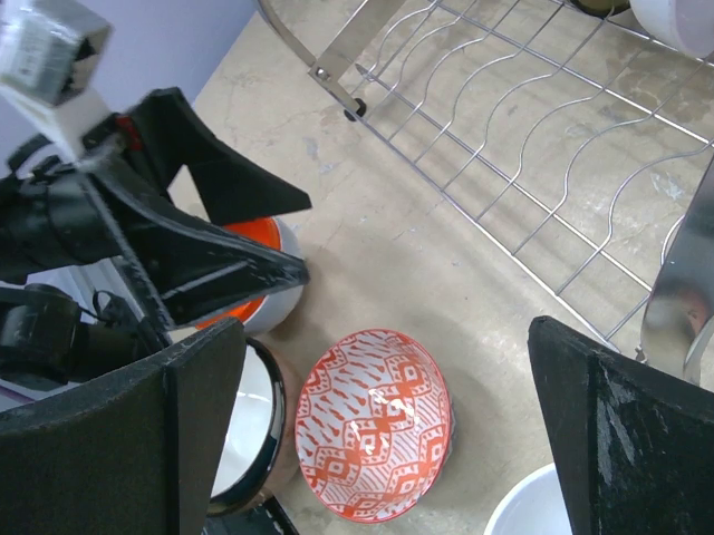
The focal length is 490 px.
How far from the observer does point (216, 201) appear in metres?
0.35

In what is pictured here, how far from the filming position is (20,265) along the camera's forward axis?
29.3 cm

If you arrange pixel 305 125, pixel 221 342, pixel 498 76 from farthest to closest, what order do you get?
pixel 305 125
pixel 498 76
pixel 221 342

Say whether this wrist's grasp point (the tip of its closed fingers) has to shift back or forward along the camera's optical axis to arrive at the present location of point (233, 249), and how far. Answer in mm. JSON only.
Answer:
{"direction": "forward", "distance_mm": 113}

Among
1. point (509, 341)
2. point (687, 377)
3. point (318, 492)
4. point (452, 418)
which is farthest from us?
point (509, 341)

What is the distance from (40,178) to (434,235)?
263mm

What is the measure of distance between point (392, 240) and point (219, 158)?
154 mm

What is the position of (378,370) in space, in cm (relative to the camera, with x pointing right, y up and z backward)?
(1.6, -7.4, -34.7)

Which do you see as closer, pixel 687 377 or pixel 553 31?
pixel 687 377

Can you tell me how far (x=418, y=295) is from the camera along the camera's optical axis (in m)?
0.38

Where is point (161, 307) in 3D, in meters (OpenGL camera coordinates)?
(-0.103, -0.021, -0.264)

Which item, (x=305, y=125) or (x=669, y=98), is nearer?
(x=669, y=98)

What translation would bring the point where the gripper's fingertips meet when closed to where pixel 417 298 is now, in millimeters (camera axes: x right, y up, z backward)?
(39, -6, -230)

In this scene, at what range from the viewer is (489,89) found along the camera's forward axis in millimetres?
410

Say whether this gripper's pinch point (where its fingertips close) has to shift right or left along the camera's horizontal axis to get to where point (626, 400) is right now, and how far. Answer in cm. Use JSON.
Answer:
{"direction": "right", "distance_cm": 4.1}

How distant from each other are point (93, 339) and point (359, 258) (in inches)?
11.48

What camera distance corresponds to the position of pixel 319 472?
12.47 inches

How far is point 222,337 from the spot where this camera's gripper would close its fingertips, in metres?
0.05

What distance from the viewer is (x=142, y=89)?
70.3 cm

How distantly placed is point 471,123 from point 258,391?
27.6 centimetres

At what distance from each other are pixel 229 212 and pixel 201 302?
10.0 centimetres

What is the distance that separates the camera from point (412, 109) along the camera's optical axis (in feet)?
1.49

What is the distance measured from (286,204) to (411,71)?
210mm

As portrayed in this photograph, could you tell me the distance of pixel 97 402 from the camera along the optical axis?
0.276 feet

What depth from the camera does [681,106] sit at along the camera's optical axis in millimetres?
311

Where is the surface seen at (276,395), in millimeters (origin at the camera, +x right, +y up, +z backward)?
(-55, -88, -337)

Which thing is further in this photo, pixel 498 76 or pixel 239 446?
pixel 498 76
